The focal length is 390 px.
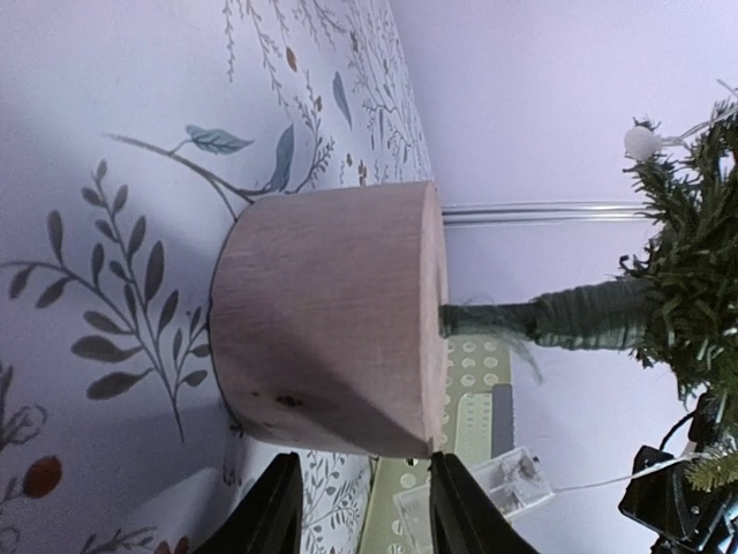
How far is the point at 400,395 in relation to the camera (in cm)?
7.7

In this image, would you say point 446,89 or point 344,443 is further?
point 446,89

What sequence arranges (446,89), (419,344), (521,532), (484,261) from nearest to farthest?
1. (419,344)
2. (446,89)
3. (521,532)
4. (484,261)

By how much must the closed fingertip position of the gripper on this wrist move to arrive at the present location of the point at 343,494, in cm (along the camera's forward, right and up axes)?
(7.1, -1.1, -5.3)

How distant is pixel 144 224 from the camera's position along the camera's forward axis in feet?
0.218

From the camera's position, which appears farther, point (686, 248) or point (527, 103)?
point (527, 103)

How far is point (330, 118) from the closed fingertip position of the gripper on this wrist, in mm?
139

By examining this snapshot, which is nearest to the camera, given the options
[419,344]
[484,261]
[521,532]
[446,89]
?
[419,344]

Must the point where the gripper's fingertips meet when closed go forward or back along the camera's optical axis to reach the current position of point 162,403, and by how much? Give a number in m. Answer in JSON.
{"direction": "back", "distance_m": 0.025}

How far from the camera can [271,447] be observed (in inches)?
4.24

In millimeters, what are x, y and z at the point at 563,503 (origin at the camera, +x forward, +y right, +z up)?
(544, 345, -405)

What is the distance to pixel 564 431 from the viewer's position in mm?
592

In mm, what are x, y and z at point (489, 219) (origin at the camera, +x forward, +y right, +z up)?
(751, 246, 103)

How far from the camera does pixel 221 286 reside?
87 mm

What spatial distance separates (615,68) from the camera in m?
0.379

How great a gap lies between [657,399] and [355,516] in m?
0.665

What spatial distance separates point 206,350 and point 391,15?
36.7cm

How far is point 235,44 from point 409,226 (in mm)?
71

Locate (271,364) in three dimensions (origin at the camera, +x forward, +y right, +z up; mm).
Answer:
(82, -20, -20)

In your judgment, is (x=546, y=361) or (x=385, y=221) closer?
(x=385, y=221)

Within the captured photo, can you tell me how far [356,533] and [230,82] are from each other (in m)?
0.214

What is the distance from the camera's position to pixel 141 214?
6.6 centimetres

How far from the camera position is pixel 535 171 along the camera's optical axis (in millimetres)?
616

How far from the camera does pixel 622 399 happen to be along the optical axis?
1.900 ft

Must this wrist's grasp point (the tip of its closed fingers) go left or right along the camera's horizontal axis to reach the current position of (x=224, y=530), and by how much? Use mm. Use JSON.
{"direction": "left", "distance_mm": 26}

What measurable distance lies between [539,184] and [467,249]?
0.192m

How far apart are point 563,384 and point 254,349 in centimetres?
68.2
